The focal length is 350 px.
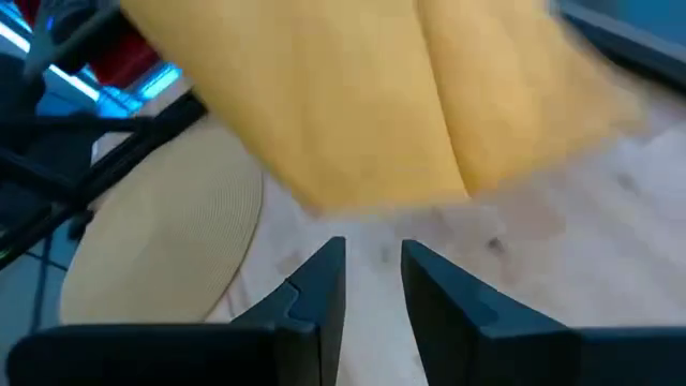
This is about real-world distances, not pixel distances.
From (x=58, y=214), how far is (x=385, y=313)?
667 millimetres

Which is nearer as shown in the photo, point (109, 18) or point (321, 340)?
point (321, 340)

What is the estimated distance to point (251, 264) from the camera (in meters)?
0.42

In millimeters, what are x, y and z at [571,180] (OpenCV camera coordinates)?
(212, -13, 318)

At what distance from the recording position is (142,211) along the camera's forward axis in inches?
22.15

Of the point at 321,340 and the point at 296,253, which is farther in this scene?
the point at 296,253

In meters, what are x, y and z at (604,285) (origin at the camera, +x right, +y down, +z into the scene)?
(0.205, 0.072, 0.270)

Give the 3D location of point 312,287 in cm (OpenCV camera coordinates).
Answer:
(-0.6, 1.9, 7.1)

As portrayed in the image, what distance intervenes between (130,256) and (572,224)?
0.57m

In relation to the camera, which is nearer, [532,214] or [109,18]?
[532,214]

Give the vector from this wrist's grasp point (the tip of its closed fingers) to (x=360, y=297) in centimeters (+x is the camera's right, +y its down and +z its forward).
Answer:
(0.8, 8.3, 23.4)

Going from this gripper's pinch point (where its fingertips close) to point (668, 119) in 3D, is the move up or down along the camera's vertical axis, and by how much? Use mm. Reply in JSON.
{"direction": "up", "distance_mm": 86}

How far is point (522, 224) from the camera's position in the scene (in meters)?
0.32

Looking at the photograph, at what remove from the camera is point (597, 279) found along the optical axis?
10.75 inches

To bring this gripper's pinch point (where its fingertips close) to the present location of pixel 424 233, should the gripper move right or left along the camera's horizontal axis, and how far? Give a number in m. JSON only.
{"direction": "right", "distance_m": 0.073}

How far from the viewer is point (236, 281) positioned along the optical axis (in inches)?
16.32

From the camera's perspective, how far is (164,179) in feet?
1.91

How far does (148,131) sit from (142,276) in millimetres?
274

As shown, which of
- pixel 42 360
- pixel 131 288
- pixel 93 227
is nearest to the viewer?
pixel 42 360

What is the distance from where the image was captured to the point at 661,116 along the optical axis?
31.4 cm

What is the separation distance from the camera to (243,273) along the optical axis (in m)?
0.42

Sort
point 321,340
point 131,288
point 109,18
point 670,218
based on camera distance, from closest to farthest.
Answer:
point 321,340, point 670,218, point 131,288, point 109,18

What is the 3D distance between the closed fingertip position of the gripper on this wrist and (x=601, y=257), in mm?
264

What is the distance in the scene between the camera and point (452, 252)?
1.080 ft

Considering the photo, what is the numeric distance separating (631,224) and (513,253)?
93 millimetres

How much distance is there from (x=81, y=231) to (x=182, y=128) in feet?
0.84

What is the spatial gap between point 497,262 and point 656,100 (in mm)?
216
